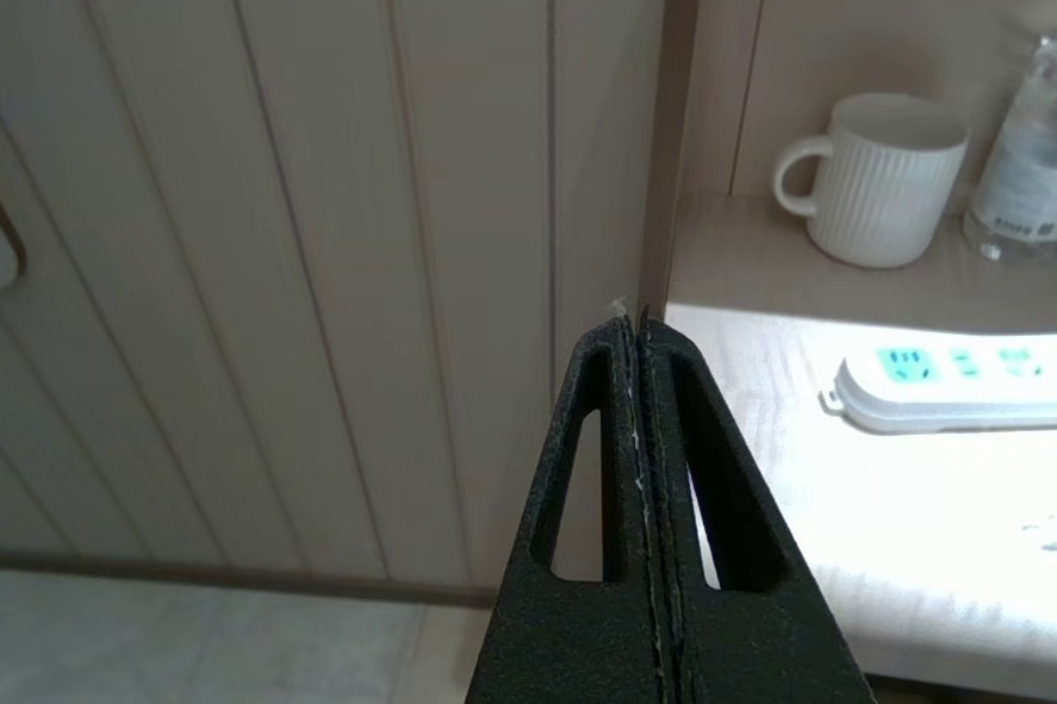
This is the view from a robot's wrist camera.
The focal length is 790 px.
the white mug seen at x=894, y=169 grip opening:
10.6 cm
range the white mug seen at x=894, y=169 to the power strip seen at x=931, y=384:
15.2 cm
